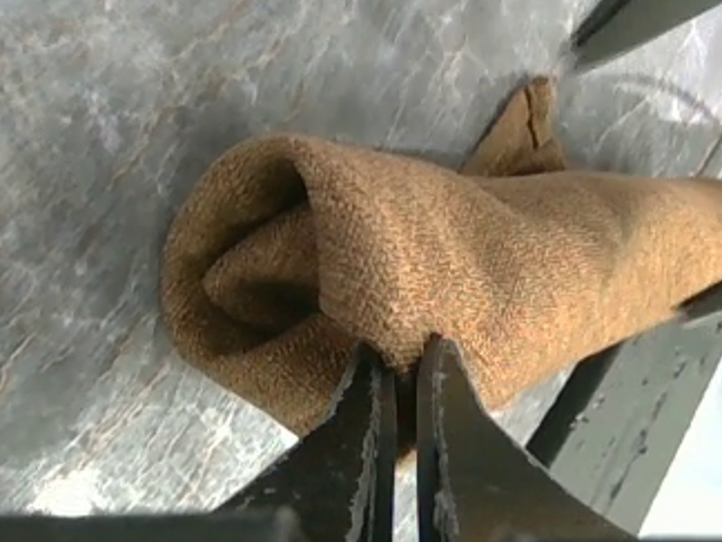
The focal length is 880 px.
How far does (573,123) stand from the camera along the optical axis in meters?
0.284

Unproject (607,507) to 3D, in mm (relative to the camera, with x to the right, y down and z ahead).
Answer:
(106, 102, 372)

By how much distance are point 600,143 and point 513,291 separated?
15.7cm

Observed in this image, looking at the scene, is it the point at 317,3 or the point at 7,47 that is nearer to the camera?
the point at 7,47

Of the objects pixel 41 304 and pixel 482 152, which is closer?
pixel 41 304

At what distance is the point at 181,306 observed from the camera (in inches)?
6.15

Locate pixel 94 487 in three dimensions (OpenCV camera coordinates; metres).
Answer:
(-0.046, 0.038, 0.156)

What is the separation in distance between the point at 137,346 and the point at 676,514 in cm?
39.6

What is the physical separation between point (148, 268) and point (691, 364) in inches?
13.74

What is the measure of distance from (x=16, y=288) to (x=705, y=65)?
1.109ft

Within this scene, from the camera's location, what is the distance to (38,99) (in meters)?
0.133

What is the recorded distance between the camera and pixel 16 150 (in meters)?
0.132

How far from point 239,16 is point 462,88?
0.081 meters

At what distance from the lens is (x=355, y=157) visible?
149 millimetres

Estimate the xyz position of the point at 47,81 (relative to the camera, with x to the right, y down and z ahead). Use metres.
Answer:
(-0.047, -0.029, 0.134)

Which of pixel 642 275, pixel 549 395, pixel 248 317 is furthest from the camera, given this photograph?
pixel 549 395

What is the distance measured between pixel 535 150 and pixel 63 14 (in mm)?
158

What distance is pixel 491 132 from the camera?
9.45 inches

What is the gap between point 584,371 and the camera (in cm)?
33.6

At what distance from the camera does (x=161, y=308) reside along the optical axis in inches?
6.23

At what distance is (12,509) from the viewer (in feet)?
0.471

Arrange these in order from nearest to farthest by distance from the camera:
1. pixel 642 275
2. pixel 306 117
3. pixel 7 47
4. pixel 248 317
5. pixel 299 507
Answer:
pixel 299 507
pixel 7 47
pixel 248 317
pixel 306 117
pixel 642 275

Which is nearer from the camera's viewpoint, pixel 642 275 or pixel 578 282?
pixel 578 282
